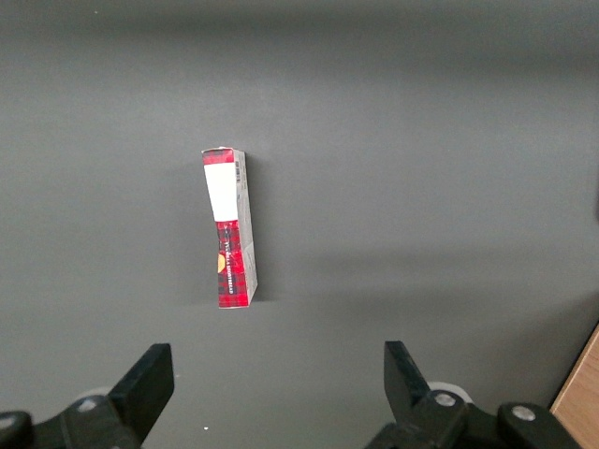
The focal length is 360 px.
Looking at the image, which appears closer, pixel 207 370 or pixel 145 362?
pixel 145 362

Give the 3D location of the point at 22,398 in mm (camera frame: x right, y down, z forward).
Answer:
(-465, 283, 603)

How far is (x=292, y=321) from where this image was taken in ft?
1.86

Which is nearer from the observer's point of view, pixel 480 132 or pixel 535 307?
pixel 480 132

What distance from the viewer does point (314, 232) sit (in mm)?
538

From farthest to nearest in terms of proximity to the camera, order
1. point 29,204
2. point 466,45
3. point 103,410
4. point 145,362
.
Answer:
point 29,204 > point 466,45 > point 145,362 > point 103,410

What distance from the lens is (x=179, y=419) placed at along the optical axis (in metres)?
0.60

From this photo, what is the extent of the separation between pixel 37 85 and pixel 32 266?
10.32 inches

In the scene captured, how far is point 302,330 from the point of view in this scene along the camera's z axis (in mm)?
569

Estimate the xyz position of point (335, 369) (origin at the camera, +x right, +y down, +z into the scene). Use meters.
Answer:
(0.054, 0.227, 0.585)

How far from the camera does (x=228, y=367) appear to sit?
581 mm

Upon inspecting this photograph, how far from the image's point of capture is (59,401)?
0.61m

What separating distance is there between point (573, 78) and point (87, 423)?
0.64 meters

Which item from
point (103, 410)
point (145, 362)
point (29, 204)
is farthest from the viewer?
point (29, 204)

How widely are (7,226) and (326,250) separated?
18.41 inches

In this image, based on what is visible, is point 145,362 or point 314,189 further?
point 314,189

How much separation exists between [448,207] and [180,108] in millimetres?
408

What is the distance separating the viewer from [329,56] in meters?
0.49

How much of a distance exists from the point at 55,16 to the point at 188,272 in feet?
1.27

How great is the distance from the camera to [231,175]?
1.438 feet

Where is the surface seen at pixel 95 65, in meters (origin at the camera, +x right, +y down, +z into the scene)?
(-0.281, -0.224, 0.491)

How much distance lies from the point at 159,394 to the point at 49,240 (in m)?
0.53

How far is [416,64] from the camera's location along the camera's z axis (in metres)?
0.49
